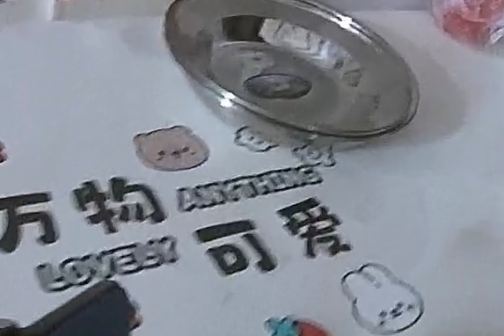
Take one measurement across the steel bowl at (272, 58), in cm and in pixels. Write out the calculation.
Physical size ≈ 15.8 cm
Edge pixels: (164, 31), (417, 102)
Size in the image = sqrt((417 - 164)^2 + (102 - 31)^2) = 263 px
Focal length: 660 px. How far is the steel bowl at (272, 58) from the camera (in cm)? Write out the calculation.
Distance from the camera = focal length * physical size / size in the image = 660 * 15.8 / 263 = 39.7 cm
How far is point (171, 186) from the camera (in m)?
0.32
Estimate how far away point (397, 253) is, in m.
0.34
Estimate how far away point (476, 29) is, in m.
0.56
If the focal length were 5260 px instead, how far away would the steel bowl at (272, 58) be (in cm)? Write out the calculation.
Distance from the camera = focal length * physical size / size in the image = 5260 * 15.8 / 263 = 316.0 cm
